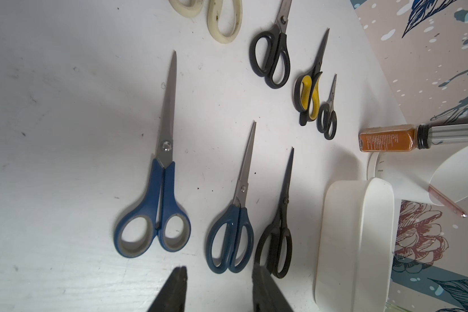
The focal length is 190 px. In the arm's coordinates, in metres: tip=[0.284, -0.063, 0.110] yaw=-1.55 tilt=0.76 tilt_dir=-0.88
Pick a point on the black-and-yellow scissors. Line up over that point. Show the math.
Black-and-yellow scissors: at (306, 92)
Spot straight below the gripper: (159, 225)
Offset right in the image: about 0.225 m
Offset up in the image: about 0.149 m
Image right, in the arm's axes = (cos(yaw), sin(yaw)) = (cos(-1.55), sin(-1.55)) = (0.021, -1.000)
Image up, in the arm's axes = (-sin(yaw), cos(yaw)) = (1.000, 0.021)
Move = offset right * image right + offset up * image up = 0.225 * (0.021, -1.000) + 0.149 * (1.000, 0.021) = (0.154, -0.222) m
Target = tip + move = (0.284, -0.063) + (0.154, -0.222) = (0.438, -0.285) m
Distance to move = sqrt(0.154^2 + (-0.222)^2) = 0.270 m
Lined up already (within 0.02 m)? 0.270 >= 0.02, so no
